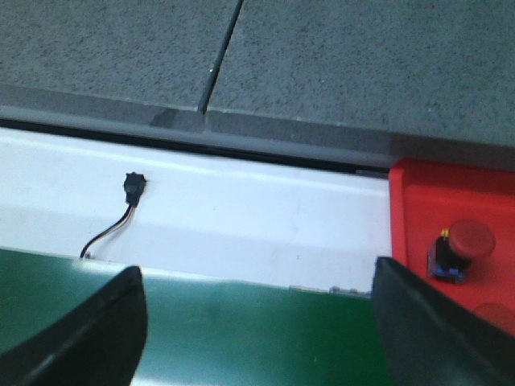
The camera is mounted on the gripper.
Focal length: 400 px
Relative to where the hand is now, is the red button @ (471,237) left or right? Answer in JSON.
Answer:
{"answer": "right"}
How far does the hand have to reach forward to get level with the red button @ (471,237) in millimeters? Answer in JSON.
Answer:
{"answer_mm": 214}
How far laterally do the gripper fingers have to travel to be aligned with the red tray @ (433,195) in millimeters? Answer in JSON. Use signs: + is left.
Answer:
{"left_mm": -198}
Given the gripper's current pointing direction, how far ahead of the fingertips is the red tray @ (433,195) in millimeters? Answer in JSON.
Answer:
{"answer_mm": 325}
